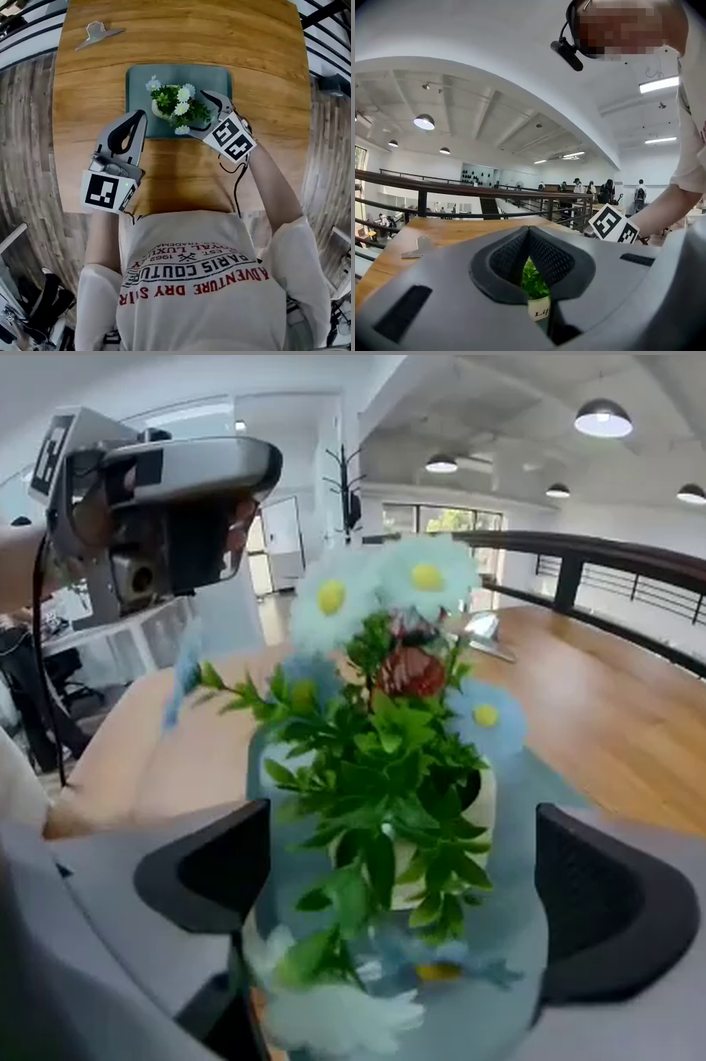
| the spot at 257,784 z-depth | 23 centimetres |
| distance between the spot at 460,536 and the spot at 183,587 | 130 centimetres |
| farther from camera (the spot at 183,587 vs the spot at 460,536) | The spot at 460,536 |
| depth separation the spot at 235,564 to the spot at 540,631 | 29 centimetres |
